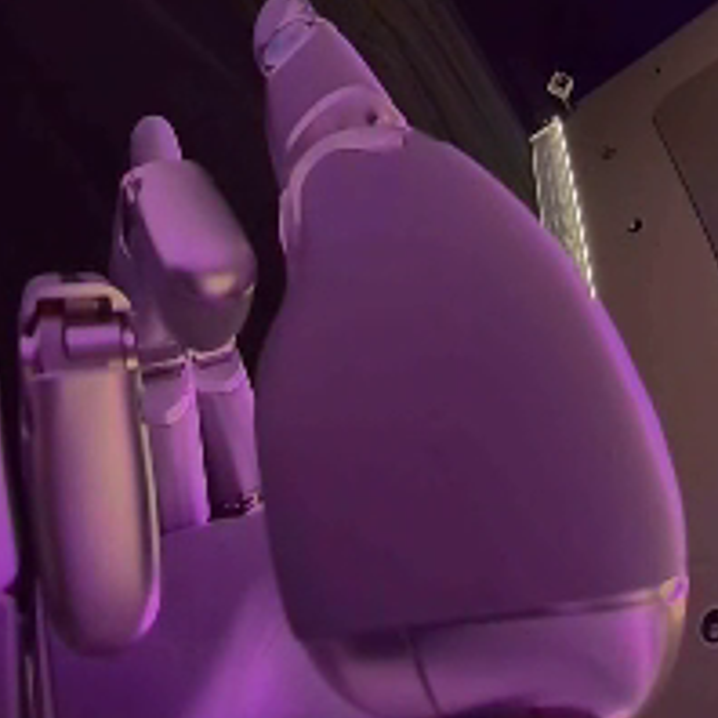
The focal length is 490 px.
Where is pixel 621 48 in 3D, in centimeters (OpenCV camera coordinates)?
(152.3, -128.9, 230.2)

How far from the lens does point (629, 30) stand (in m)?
2.25

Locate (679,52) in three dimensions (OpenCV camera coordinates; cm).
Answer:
(178.2, -119.4, 212.0)

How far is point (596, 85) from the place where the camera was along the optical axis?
241.3cm

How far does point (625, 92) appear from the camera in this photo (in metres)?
2.25

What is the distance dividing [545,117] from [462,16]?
2.186 ft

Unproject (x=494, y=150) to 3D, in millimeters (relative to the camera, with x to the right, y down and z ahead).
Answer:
(663, -765, 2192)

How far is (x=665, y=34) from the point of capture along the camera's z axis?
2238mm

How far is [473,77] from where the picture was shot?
2200mm

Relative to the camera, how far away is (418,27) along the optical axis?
1835 mm

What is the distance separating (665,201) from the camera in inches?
70.70

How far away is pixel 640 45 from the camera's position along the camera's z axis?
7.494ft

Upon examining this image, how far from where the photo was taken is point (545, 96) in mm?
2463
